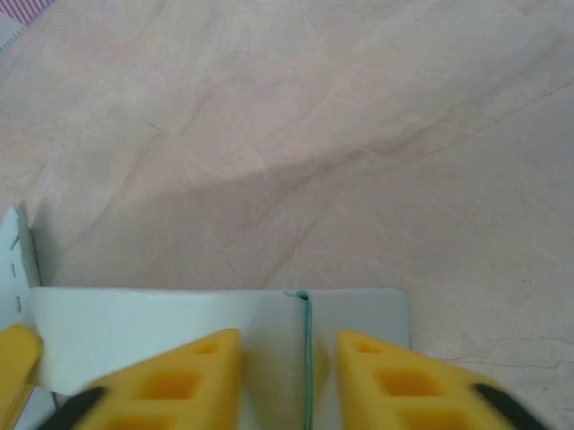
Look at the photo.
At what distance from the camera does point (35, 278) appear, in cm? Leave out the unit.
36.9
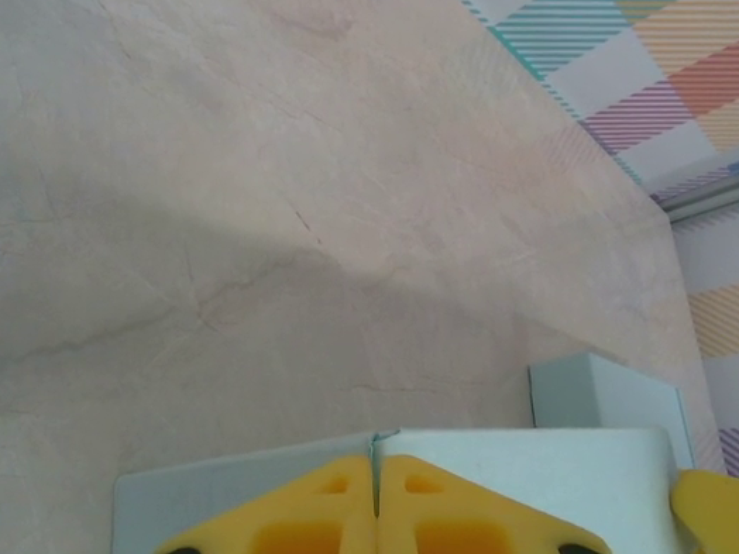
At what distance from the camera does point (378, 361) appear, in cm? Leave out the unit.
24.9
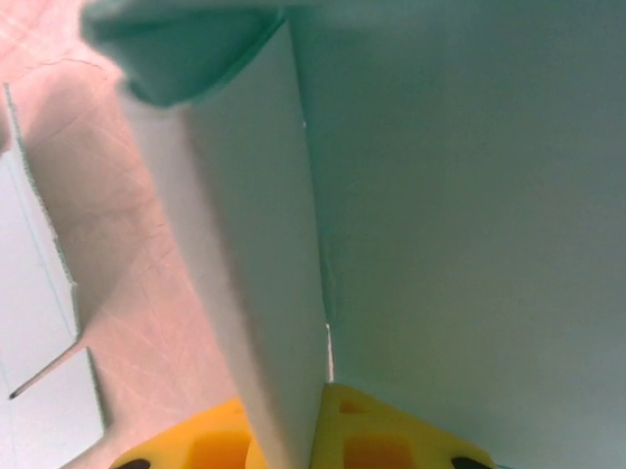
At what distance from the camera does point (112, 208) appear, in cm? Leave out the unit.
16.9
